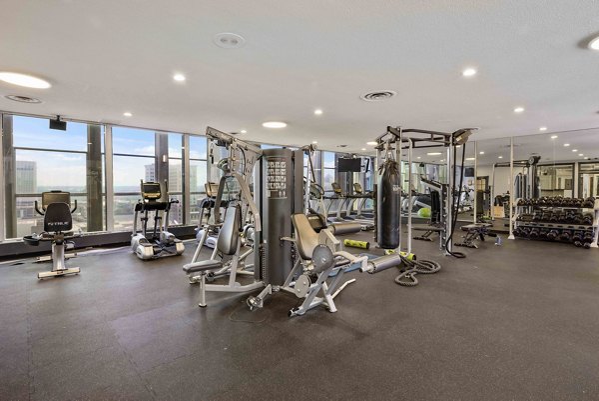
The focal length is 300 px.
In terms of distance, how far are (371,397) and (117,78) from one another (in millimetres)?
4086

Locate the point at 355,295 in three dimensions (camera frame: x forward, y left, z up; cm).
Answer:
(347, -66, -111)

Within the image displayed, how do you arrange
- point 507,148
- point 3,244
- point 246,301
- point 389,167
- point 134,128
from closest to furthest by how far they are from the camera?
1. point 246,301
2. point 389,167
3. point 3,244
4. point 134,128
5. point 507,148

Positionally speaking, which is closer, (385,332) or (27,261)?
(385,332)

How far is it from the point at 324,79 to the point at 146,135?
16.6 feet

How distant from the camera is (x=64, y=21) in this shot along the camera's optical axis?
91.5 inches

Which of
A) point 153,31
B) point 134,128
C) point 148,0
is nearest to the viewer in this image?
point 148,0

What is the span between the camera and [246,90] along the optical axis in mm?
3969

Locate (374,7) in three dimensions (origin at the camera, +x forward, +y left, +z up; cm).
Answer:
(211, -53, 137)

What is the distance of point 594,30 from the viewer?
2393 mm

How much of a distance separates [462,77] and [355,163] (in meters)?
6.29

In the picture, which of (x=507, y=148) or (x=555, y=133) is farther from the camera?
(x=507, y=148)

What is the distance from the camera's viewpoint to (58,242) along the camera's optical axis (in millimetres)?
4406

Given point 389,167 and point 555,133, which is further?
point 555,133

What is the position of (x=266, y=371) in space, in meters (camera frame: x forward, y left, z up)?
(2.03, 0.23, -1.16)

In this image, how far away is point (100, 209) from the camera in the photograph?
21.0ft

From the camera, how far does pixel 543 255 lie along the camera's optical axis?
546cm

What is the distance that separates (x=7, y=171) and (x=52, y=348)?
4.87 m

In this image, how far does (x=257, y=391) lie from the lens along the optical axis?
1.83 m

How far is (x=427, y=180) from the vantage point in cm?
579

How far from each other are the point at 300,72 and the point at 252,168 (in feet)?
3.97

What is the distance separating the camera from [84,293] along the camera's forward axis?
3545 millimetres

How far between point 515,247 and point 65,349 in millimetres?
7487
